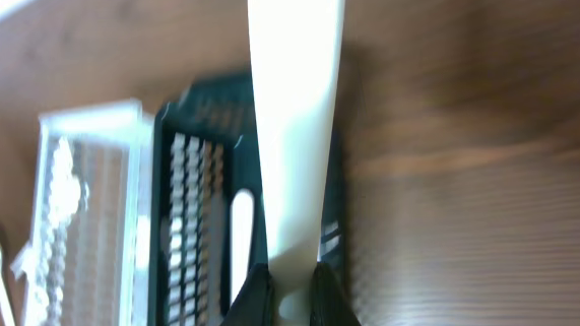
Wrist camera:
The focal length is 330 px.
Query: In this picture, how far from the camera is pixel [422, 198]?
Result: 23.4 centimetres
Query: Which is nearer to us in this shot, pixel [393, 98] or pixel [88, 54]?
Result: pixel [393, 98]
Query: Pixel [129, 258] and pixel [29, 309]: which is further from the camera?
Result: pixel [29, 309]
Query: Is pixel [178, 301] out past 58 centimetres from the camera?
Result: no
Query: Need depth of pixel [157, 212] from the camera.
Result: 23.0 centimetres
Query: what's the real distance pixel [178, 301] to pixel [157, 212]
Result: 6.9 centimetres
